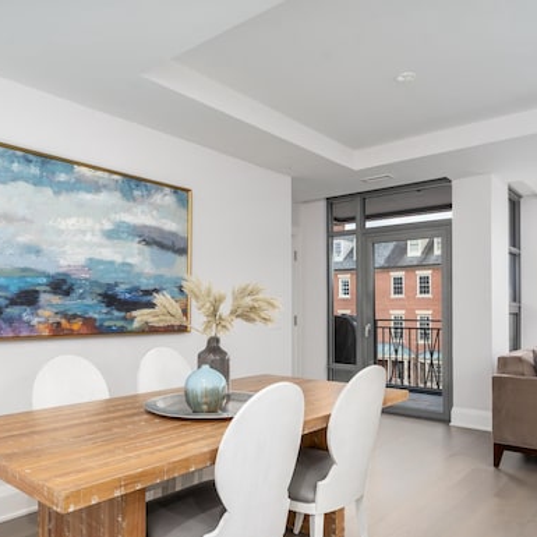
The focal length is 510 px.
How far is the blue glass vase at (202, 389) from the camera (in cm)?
201.4
